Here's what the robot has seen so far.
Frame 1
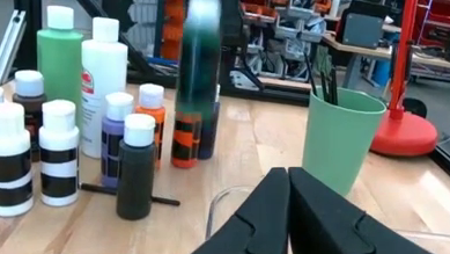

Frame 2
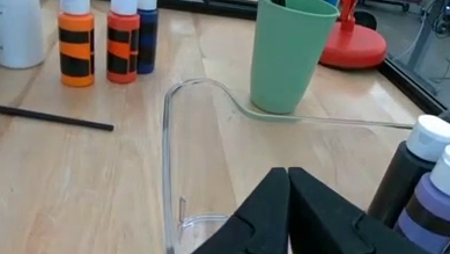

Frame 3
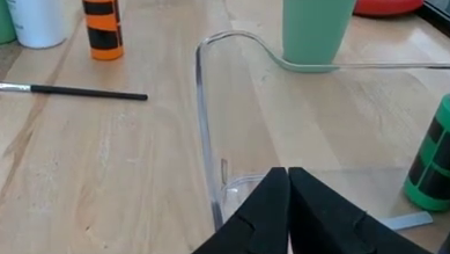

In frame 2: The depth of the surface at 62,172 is 30cm.
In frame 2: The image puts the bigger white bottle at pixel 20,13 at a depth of 38cm.
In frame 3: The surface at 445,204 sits 24cm from the camera.
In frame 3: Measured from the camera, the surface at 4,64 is 39cm away.
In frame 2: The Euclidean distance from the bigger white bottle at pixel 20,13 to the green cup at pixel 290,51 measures 27cm.
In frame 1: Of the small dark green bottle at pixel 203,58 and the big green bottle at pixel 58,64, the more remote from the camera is the big green bottle.
